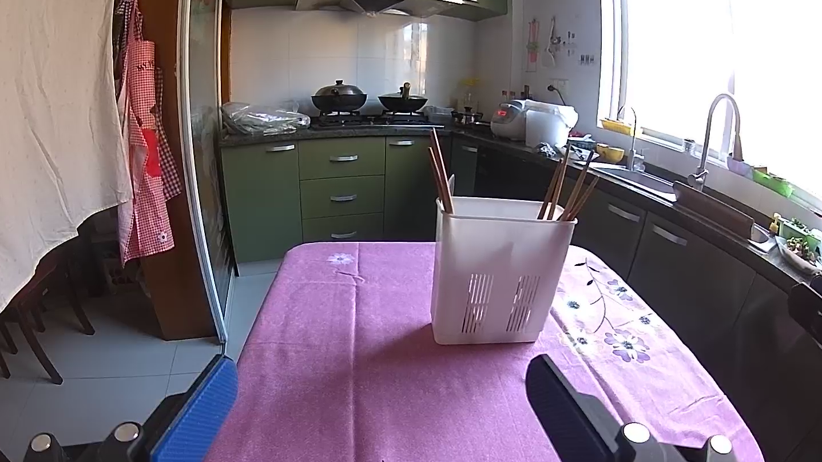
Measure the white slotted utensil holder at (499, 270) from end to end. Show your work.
Real span ~ 16.3 cm
Edge pixels: (499, 342), (507, 199)
Span in pixels = sqrt((507 - 499)**2 + (342 - 199)**2) = 143 px
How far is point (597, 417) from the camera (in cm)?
7.2
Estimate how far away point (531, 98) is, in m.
1.866
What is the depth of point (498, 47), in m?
1.978
